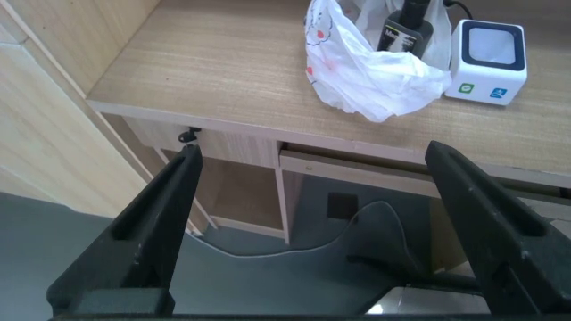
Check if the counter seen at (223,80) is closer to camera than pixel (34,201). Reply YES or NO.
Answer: YES
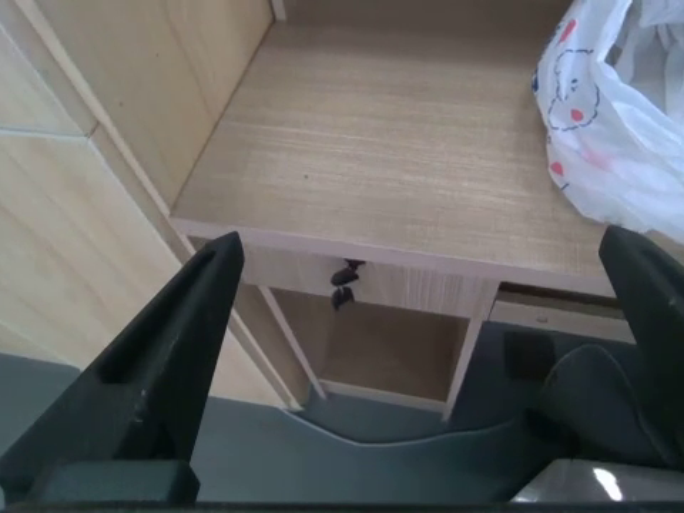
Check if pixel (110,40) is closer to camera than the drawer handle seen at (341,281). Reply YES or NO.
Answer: YES
